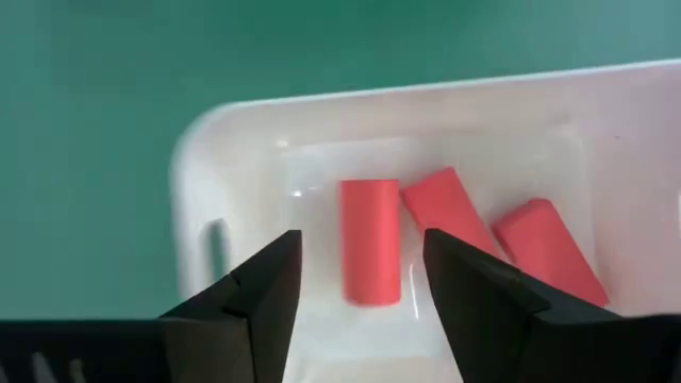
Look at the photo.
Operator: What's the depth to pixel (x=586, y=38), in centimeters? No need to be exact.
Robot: 18
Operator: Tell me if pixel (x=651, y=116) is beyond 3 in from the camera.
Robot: Yes.
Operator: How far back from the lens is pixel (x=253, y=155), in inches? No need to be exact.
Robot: 8
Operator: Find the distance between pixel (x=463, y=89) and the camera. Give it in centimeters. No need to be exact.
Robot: 11
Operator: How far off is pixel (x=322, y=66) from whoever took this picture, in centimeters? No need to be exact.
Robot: 19
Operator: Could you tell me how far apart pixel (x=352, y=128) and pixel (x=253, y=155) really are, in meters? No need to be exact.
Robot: 0.06
